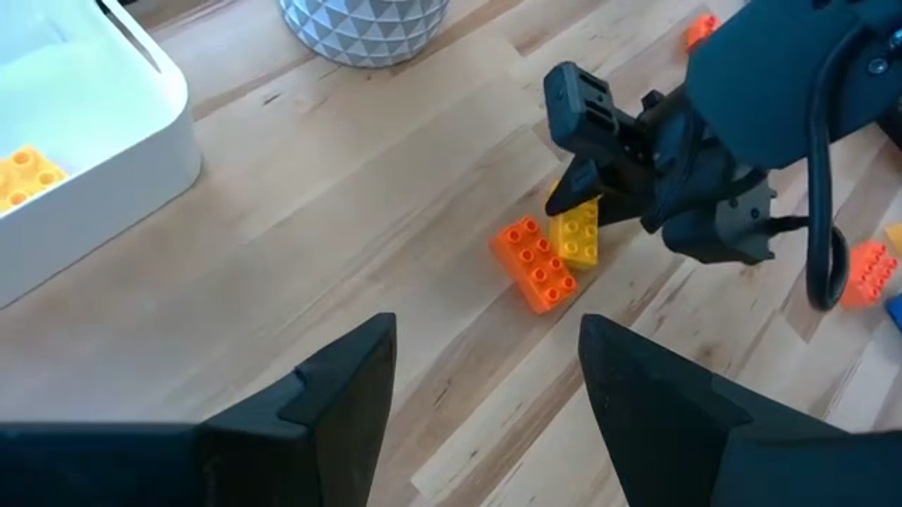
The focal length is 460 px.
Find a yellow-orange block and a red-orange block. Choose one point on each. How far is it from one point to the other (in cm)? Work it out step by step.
Yellow-orange block: at (574, 224), depth ~ 32.7 cm
Red-orange block: at (522, 247), depth ~ 32.4 cm
Offset across the image ~ 4.1 cm
Depth offset = 32.7 - 32.4 = 0.3 cm
Total distance = sqrt(offset across the image**2 + depth offset**2) = sqrt(4.1**2 + 0.3**2) = 4.1 cm
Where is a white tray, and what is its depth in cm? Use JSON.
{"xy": [92, 100], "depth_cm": 28.2}
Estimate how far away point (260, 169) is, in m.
0.303
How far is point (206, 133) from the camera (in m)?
0.299
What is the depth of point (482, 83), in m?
0.374
